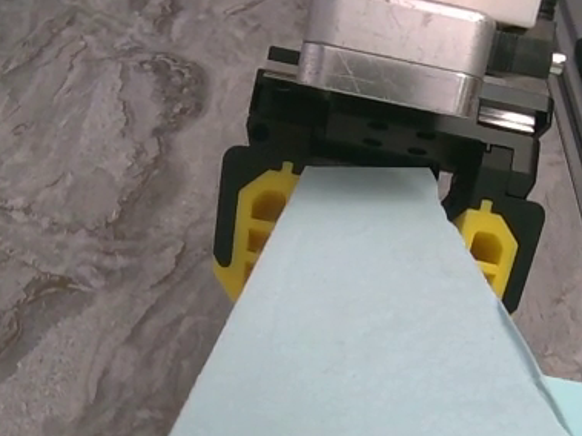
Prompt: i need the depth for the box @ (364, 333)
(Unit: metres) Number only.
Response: 0.074

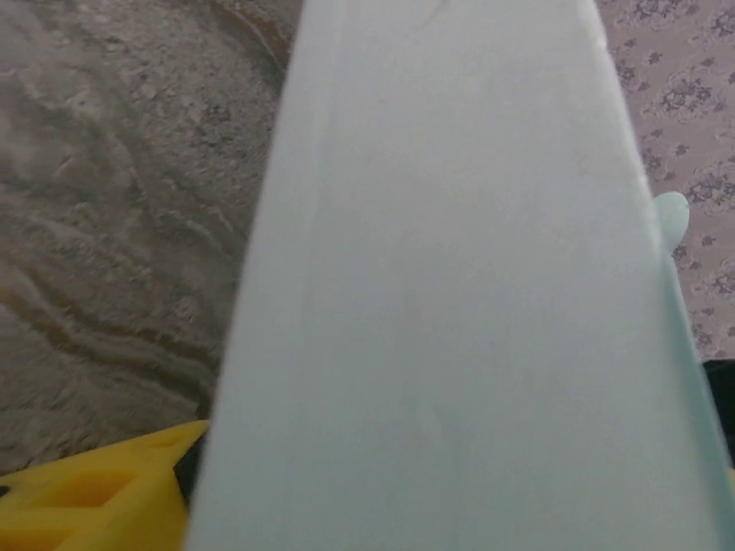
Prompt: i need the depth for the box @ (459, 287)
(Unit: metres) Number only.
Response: 0.064

